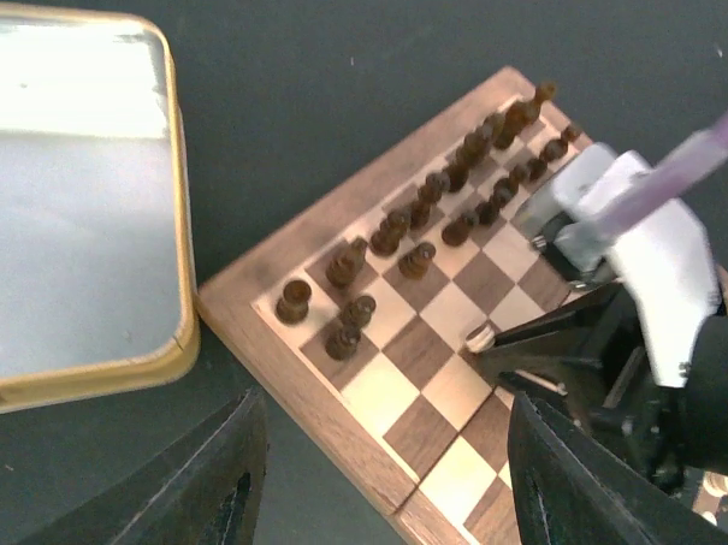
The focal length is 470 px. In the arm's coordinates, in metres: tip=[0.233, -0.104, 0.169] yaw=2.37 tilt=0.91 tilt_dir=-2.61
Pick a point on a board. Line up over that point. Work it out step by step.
Board: pixel (404, 418)
Where the gripper would land: (288, 450)
Error right in the picture ≈ 0.054 m
Error up in the picture ≈ 0.015 m
Picture right, in the arm's axes = (cos(yaw), sin(yaw)) = (cos(2.37), sin(2.37)) = (-0.717, 0.697)
Picture up, in the arm's axes = (-sin(yaw), cos(yaw)) = (-0.697, -0.717)
Move = error right × picture right + error up × picture up = 0.054 × (-0.717, 0.697) + 0.015 × (-0.697, -0.717) = (-0.049, 0.027) m
New position = tip + move = (0.233, -0.104) + (-0.049, 0.027) = (0.184, -0.077) m
Length of the move = √((-0.049)² + 0.027²) = 0.056 m
Already lined up (within 0.02 m)? 0.056 ≥ 0.02, so no
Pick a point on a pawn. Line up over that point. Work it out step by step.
Pawn: pixel (415, 262)
Where the gripper would land: (288, 450)
Error right in the picture ≈ 0.054 m
Error up in the picture ≈ 0.093 m
Picture right, in the arm's axes = (cos(yaw), sin(yaw)) = (cos(2.37), sin(2.37)) = (-0.717, 0.697)
Picture up, in the arm's axes = (-sin(yaw), cos(yaw)) = (-0.697, -0.717)
Move = error right × picture right + error up × picture up = 0.054 × (-0.717, 0.697) + 0.093 × (-0.697, -0.717) = (-0.104, -0.029) m
New position = tip + move = (0.233, -0.104) + (-0.104, -0.029) = (0.129, -0.133) m
Length of the move = √((-0.104)² + (-0.029)²) = 0.108 m
Already lined up (within 0.02 m)? 0.108 ≥ 0.02, so no
